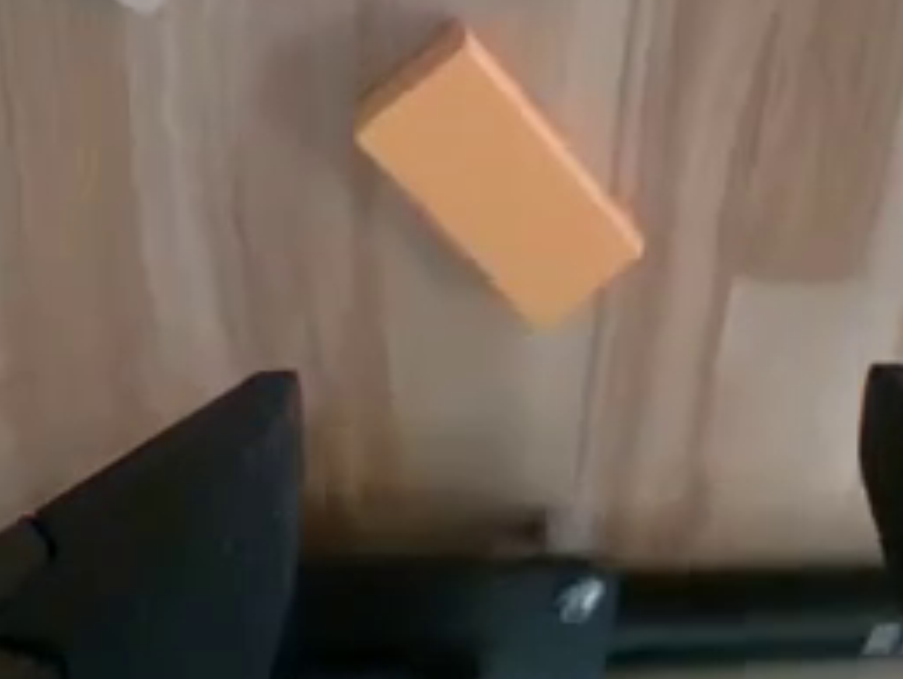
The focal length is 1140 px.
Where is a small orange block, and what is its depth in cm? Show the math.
Location: (453, 131)
Endpoints: (401, 72), (593, 290)
Size in the image = sqrt((593 - 401)**2 + (290 - 72)**2) = 290 px
Real size ~ 6.4 cm
Depth = focal length * real size / size in the image = 1140 * 6.4 / 290 = 25.2 cm
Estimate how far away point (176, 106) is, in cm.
23.6
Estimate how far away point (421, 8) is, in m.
0.23
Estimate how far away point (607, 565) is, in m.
0.29
